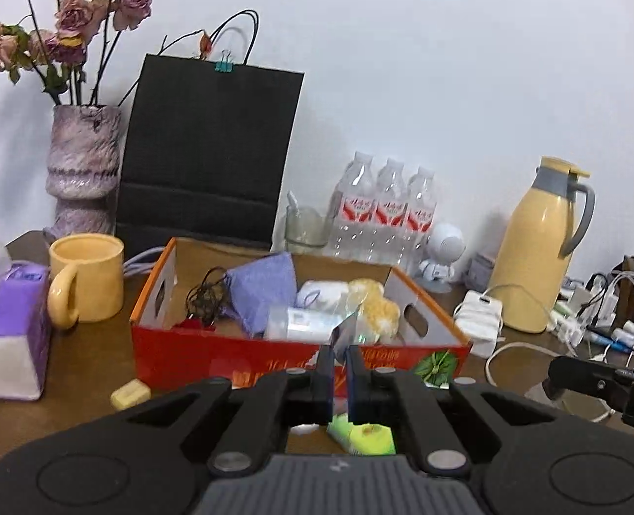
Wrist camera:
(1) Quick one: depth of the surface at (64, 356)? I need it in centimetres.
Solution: 29.9 centimetres.
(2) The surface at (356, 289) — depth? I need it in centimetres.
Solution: 48.3 centimetres.
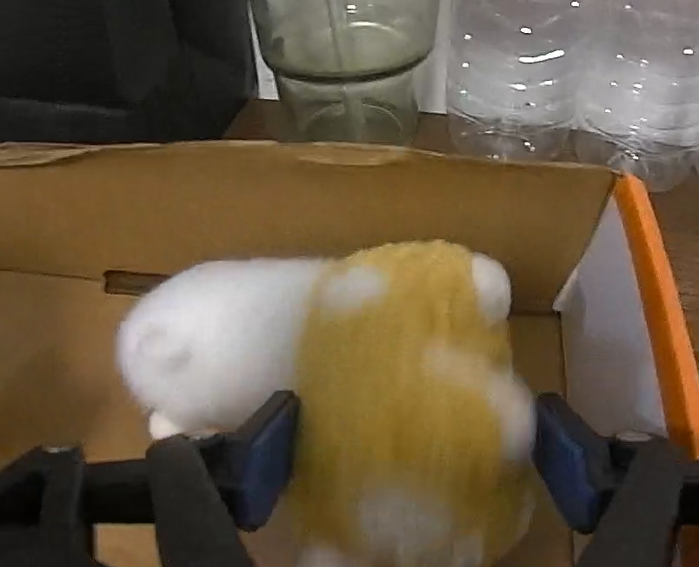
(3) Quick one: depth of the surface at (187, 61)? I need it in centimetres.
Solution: 26.6 centimetres.
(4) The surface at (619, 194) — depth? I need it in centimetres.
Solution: 18.2 centimetres.
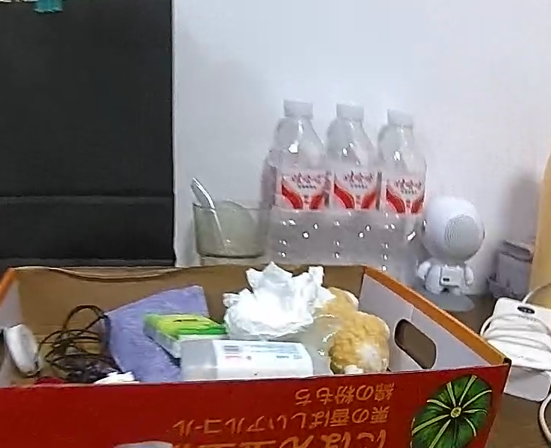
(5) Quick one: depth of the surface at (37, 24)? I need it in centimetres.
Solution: 49.0 centimetres.
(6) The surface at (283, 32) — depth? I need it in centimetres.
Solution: 64.4 centimetres.
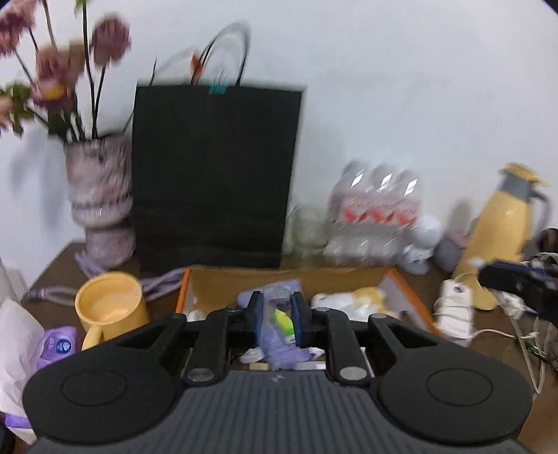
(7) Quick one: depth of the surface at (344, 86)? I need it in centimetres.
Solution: 42.8 centimetres.
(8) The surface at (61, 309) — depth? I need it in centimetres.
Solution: 30.2 centimetres.
